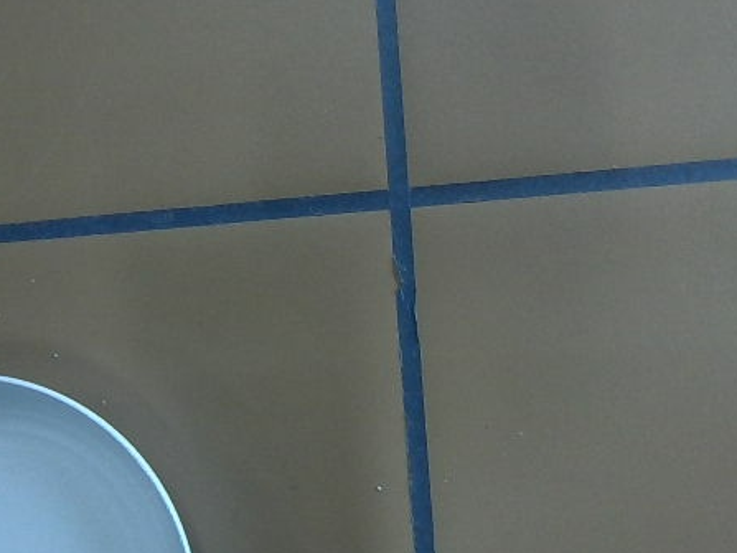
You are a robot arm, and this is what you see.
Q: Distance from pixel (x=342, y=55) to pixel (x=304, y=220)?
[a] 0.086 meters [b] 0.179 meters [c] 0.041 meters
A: a
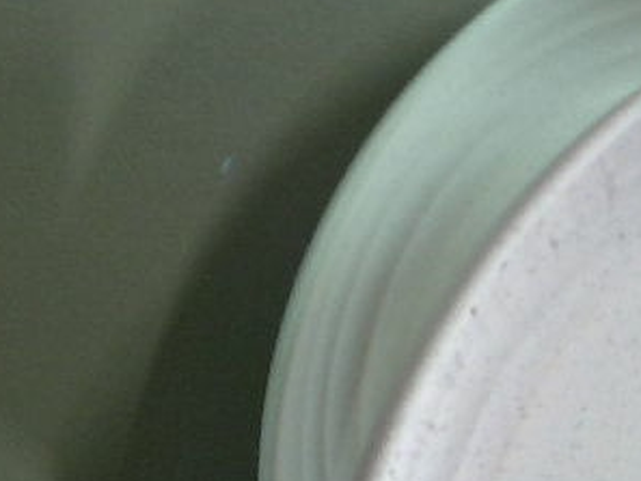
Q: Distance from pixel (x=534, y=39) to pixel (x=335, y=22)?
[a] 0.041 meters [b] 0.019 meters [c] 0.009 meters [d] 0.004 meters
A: a
